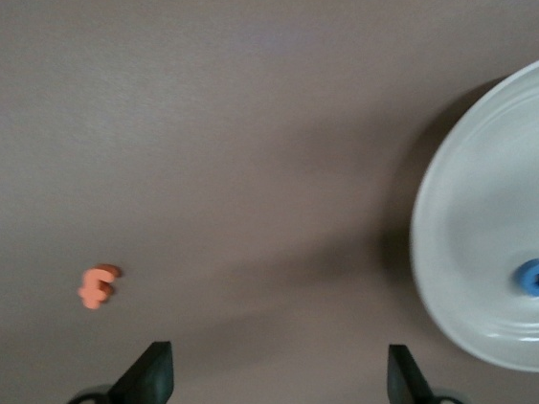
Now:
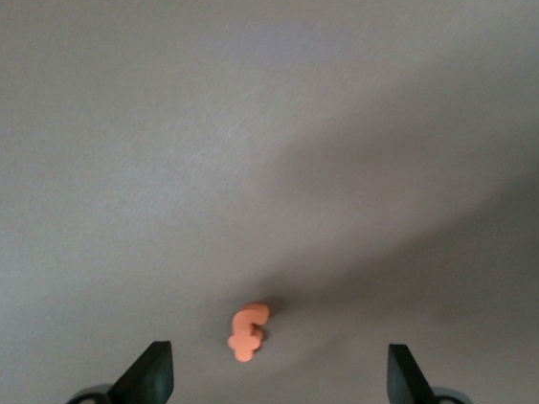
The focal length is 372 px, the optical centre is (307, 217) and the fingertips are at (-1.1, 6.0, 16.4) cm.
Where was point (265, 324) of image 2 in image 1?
[113, 282]
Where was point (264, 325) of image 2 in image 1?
[112, 283]
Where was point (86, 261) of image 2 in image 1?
out of view
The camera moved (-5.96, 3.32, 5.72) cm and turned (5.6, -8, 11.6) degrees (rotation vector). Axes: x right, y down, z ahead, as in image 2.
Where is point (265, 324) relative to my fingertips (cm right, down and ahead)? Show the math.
Same point in image 1: (113, 282)
Lens distortion: small
Corrected for the turn = (113, 282) rotated by (-5.6, 8, -11.6) degrees = (190, 347)
Shift in x = 190 − 265 = -75 px
Pixels from centre = 190 − 307 = -117 px
Depth = (focal length × move right − pixels from centre × move ahead) ÷ shift = (372 × (-5.96) − (-117) × 5.72) ÷ (-75) = (-2217.12 − (-669.24)) ÷ (-75) = -1547.88 ÷ (-75) = 20.6 cm
Right of the camera = (x − centre x) × depth ÷ focal length = (265 − 307) × 20.6 ÷ 372 = -2.3 cm
Down from the camera = (y − centre y) × depth ÷ focal length = (324 − 217) × 20.6 ÷ 372 = 5.9 cm
Offset = (right, down, depth) − fingertips = (-2.3, 5.9, 20.6) − (-1.1, 6.0, 16.4) = (-1.2, -0.1, 4.2) cm
Would the fingertips close on that exact spot? no
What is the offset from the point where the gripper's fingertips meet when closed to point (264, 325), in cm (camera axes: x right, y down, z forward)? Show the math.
Same point in image 1: (112, 283)
Lens distortion: small
Corrected for the turn = (112, 283) rotated by (-5.6, 8, -11.6) degrees = (190, 348)
Shift in x = 190 − 264 = -74 px
Pixels from centre = 190 − 307 = -117 px
Depth = (focal length × move right − pixels from centre × move ahead) ÷ shift = (372 × (-5.96) − (-117) × 5.72) ÷ (-74) = (-2217.12 − (-669.24)) ÷ (-74) = -1547.88 ÷ (-74) = 20.9 cm
Right of the camera = (x − centre x) × depth ÷ focal length = (264 − 307) × 20.9 ÷ 372 = -2.4 cm
Down from the camera = (y − centre y) × depth ÷ focal length = (325 − 217) × 20.9 ÷ 372 = 6.1 cm
Offset = (right, down, depth) − fingertips = (-2.4, 6.1, 20.9) − (-1.1, 6.0, 16.4) = (-1.3, 0.1, 4.5) cm
Would the fingertips close on that exact spot? no
